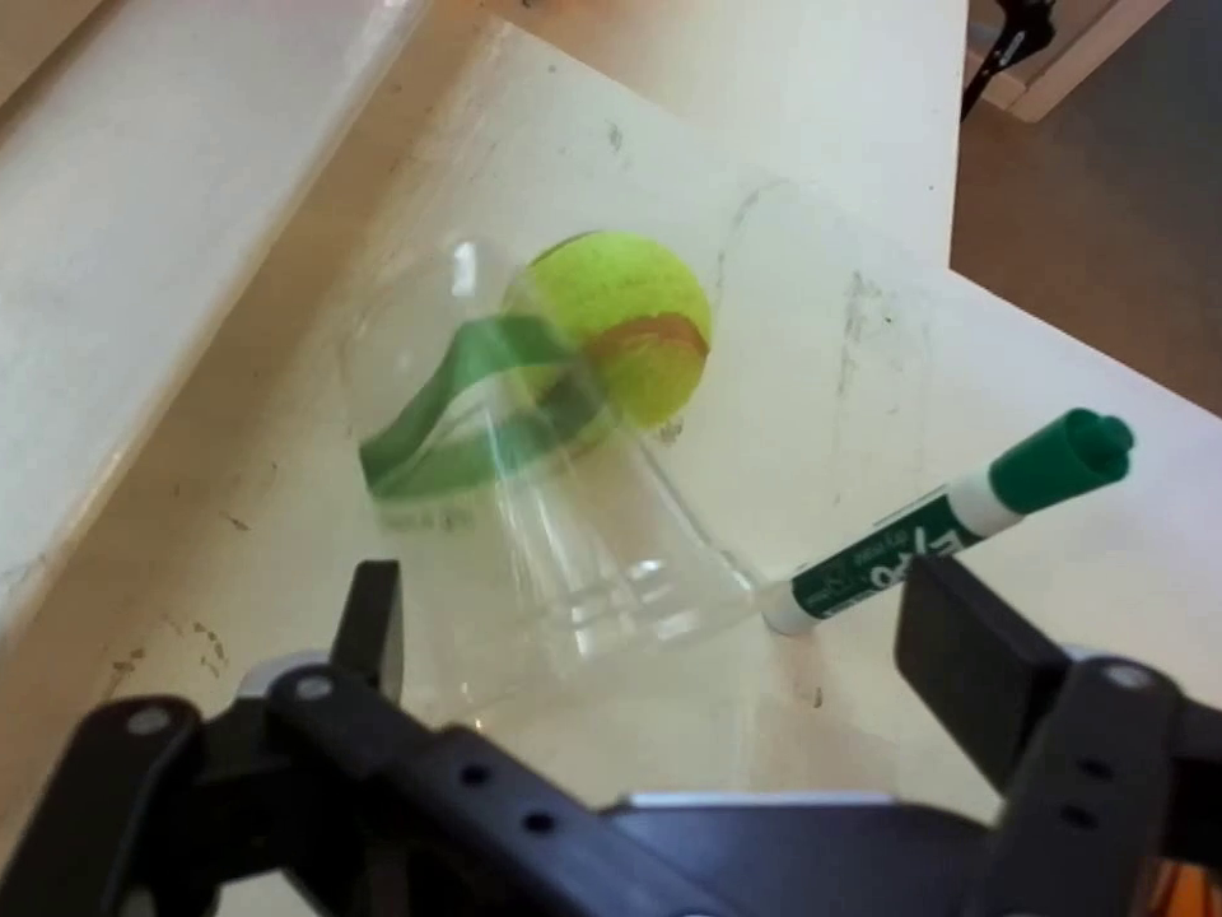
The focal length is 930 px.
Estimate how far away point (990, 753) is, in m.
0.131
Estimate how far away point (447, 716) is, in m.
0.249
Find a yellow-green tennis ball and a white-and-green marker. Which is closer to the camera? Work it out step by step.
Yellow-green tennis ball: pixel (619, 291), depth ≈ 25.6 cm
White-and-green marker: pixel (1071, 460), depth ≈ 20.5 cm
Depths: 20.5 < 25.6
Closer to the camera: white-and-green marker
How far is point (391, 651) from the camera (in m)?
0.136
